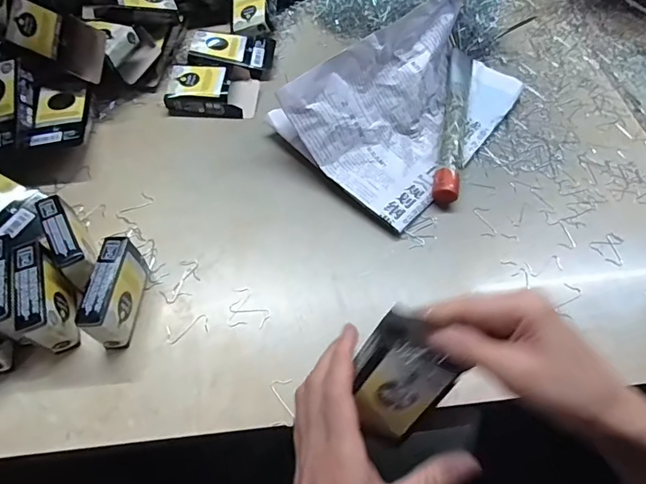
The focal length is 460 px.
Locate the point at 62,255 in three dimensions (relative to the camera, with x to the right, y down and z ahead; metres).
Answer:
(-0.200, 0.009, 0.366)

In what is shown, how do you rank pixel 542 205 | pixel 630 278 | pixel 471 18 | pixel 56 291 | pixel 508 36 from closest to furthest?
pixel 56 291, pixel 630 278, pixel 542 205, pixel 471 18, pixel 508 36

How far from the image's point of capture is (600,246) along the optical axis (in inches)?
17.26

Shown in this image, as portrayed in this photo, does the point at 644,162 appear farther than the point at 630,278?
Yes

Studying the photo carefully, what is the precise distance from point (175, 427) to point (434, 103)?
0.412 meters

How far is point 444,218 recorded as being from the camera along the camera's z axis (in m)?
0.456

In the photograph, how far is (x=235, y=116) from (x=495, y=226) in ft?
1.024

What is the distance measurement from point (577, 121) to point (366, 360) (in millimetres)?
429

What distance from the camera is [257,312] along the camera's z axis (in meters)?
0.403

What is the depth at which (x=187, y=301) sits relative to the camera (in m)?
0.409

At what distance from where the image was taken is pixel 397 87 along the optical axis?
47.8 centimetres

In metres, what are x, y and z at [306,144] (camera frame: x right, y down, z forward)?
(-0.016, -0.098, 0.451)

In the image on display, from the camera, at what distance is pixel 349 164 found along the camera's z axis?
1.533 feet

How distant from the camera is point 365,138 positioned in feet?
1.564

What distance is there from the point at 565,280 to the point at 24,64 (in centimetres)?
57.5

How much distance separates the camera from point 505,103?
0.524m

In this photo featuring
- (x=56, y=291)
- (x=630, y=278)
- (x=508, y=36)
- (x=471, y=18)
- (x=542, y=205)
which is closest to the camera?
(x=56, y=291)

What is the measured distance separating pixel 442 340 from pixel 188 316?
22.2 cm

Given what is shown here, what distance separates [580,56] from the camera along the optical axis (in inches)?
23.28

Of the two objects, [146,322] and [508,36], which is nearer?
[146,322]

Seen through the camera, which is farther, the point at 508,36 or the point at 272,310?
the point at 508,36

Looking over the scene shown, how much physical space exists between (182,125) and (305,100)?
159mm

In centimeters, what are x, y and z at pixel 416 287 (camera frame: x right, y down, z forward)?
(8.6, 4.2, 41.9)
